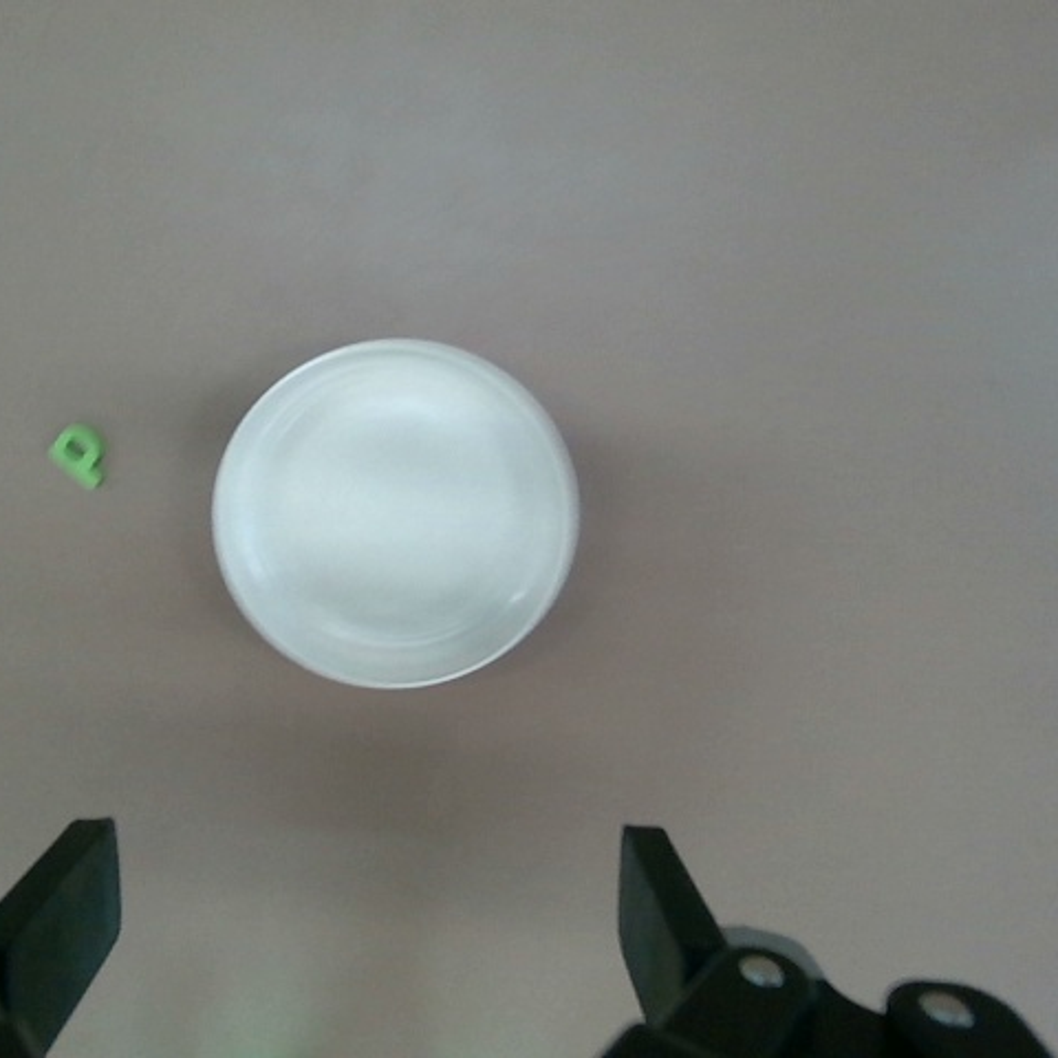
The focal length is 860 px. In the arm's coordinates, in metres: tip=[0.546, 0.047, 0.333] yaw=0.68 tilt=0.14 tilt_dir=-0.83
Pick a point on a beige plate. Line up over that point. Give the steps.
Beige plate: pixel (395, 510)
Spot straight below the gripper: (402, 486)
Error right in the image ≈ -0.005 m
Error up in the image ≈ -0.014 m
Image right, in the arm's axes = (cos(yaw), sin(yaw)) = (cos(0.68), sin(0.68)) = (0.778, 0.629)
Image up, in the arm's axes = (-sin(yaw), cos(yaw)) = (-0.629, 0.778)
Move = error right × image right + error up × image up = -0.005 × (0.778, 0.629) + (-0.014) × (-0.629, 0.778) = (0.005, -0.014) m
Goal = tip + move = (0.546, 0.047) + (0.005, -0.014) = (0.551, 0.033) m
Length of the move = √(0.005² + (-0.014)²) = 0.015 m
Already lined up (within 0.02 m)? 0.015 < 0.02, so yes
